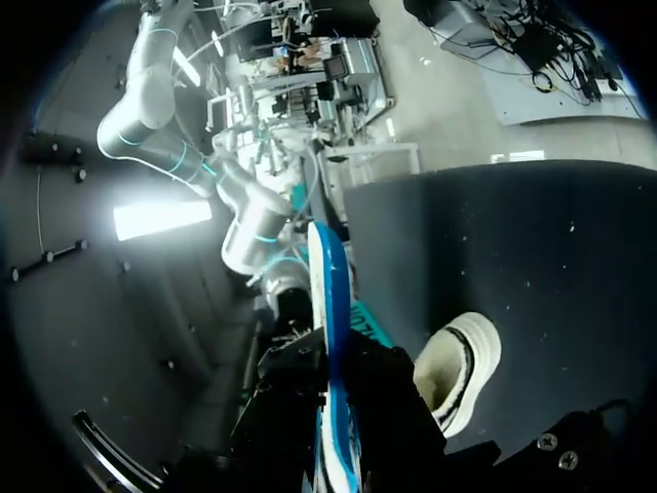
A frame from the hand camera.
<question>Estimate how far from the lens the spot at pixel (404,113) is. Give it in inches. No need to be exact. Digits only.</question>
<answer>51</answer>
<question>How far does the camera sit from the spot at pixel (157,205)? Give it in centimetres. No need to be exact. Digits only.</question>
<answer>180</answer>
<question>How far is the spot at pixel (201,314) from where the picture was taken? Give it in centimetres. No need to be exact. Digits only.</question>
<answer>312</answer>
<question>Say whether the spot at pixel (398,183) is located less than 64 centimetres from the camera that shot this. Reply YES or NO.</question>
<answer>YES</answer>
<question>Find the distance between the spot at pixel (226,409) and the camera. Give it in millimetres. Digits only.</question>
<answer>2314</answer>
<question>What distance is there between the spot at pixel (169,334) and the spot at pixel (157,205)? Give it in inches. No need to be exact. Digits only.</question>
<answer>68</answer>
